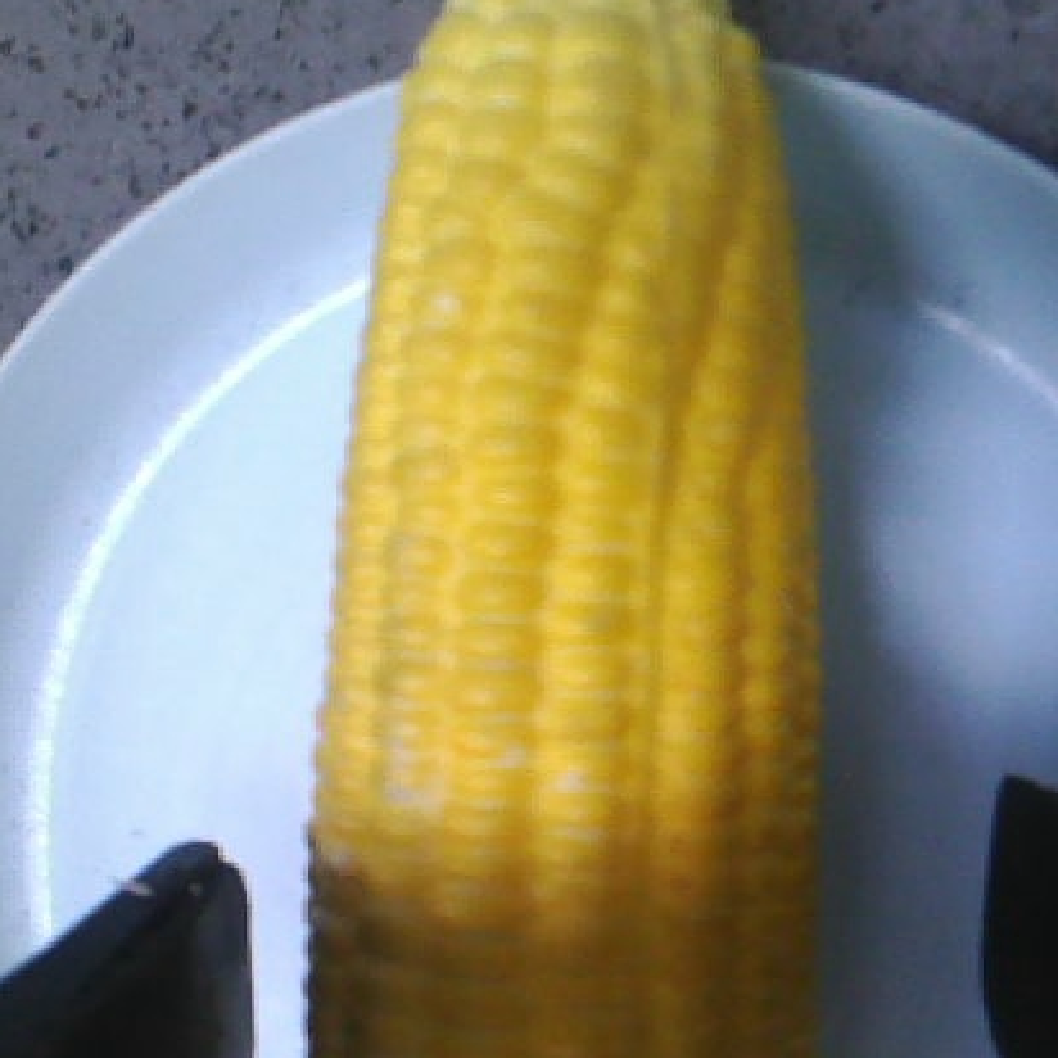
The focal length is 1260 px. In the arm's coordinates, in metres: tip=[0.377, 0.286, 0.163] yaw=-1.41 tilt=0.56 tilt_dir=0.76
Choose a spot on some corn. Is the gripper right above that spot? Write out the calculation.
Corn: pixel (566, 820)
Spot straight below the gripper: (632, 926)
Error right in the picture ≈ 0.000 m
Error up in the picture ≈ 0.010 m
Picture right, in the arm's axes = (cos(yaw), sin(yaw)) = (cos(-1.41), sin(-1.41)) = (0.160, -0.987)
Picture up, in the arm's axes = (-sin(yaw), cos(yaw)) = (0.987, 0.160)
Move = error right × picture right + error up × picture up = 0.000 × (0.160, -0.987) + 0.010 × (0.987, 0.160) = (0.010, 0.002) m
Target = tip + move = (0.377, 0.286) + (0.010, 0.002) = (0.387, 0.288) m
Distance to move = √(0.010² + 0.002²) = 0.010 m
Lined up (within 0.02 m)? 0.010 < 0.02, so yes
